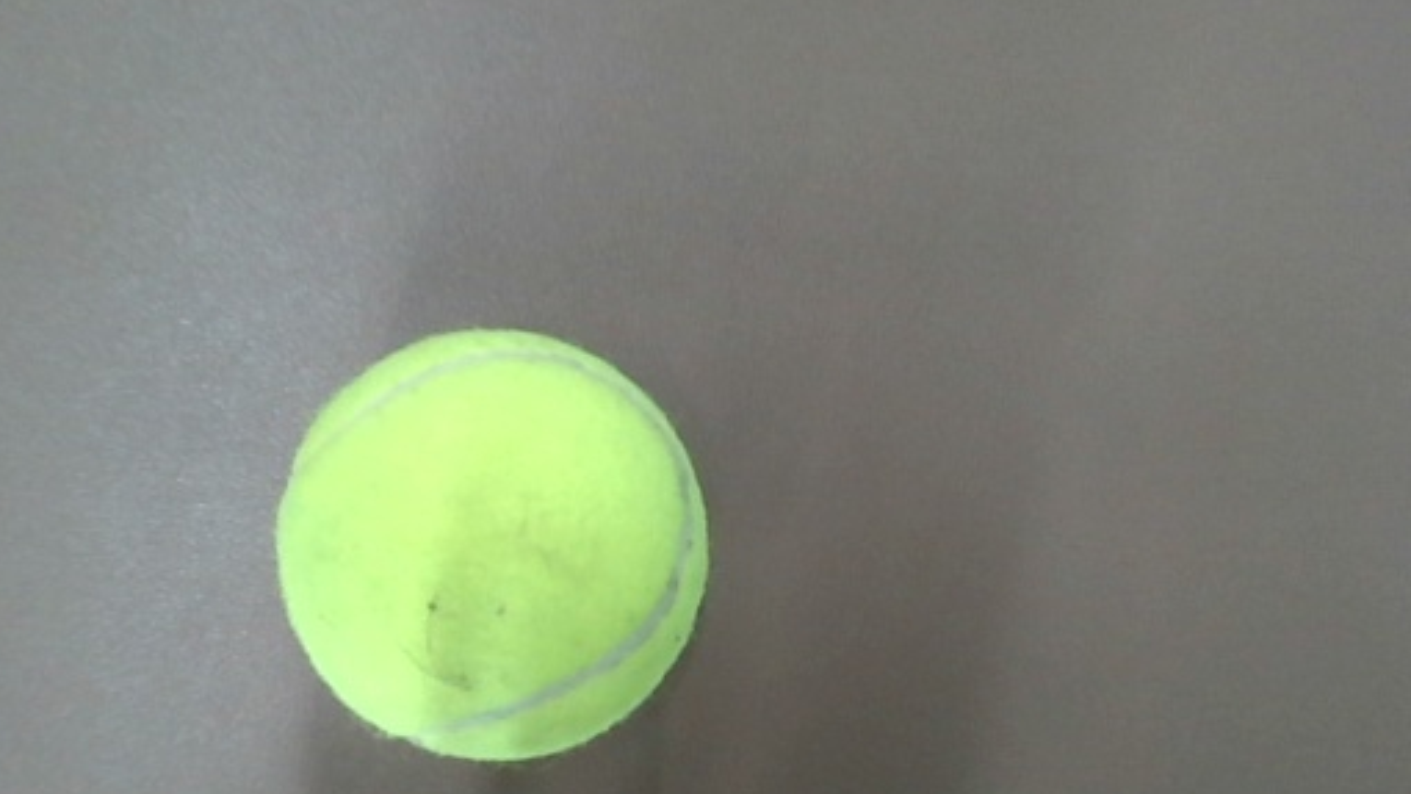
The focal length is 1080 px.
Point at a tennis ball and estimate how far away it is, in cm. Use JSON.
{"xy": [493, 513], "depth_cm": 14.6}
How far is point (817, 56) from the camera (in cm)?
20.1
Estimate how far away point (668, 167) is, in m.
0.199
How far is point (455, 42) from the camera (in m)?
0.194
